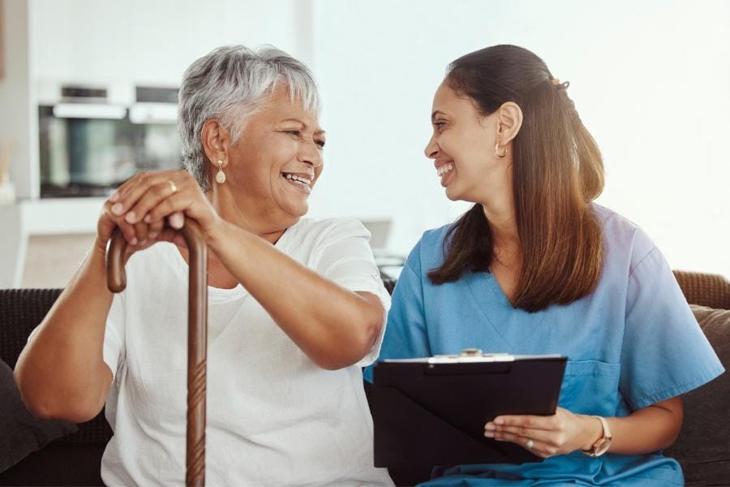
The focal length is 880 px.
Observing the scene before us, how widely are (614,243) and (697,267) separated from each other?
2.48 metres

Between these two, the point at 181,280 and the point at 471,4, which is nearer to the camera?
the point at 181,280

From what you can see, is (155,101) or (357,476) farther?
(155,101)

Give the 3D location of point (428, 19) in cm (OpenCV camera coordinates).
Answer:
(43, -150, 591)

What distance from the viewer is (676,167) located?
3.92 meters

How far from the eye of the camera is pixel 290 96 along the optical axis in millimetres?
1618

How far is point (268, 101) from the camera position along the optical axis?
1616 mm

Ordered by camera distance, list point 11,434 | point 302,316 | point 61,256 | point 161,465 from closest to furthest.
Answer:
1. point 302,316
2. point 161,465
3. point 11,434
4. point 61,256

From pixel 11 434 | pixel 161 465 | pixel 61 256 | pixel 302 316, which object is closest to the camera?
pixel 302 316

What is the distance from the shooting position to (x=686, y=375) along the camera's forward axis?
1.59 m

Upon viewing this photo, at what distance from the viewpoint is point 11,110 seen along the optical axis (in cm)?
537

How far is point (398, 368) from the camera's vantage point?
3.97 feet

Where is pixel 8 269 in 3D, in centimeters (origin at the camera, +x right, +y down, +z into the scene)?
(-206, 15, 512)

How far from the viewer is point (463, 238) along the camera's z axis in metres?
1.81

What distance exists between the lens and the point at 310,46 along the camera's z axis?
21.1ft

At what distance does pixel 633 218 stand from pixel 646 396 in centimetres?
278

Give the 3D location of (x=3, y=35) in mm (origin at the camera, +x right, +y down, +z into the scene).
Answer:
(-2199, -1266, 5375)

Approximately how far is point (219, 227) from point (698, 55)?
3.23m

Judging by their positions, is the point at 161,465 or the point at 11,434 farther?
the point at 11,434

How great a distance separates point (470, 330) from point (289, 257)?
601 mm

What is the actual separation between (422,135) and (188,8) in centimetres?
181

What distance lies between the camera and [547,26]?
4719 mm

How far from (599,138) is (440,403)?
3297 mm
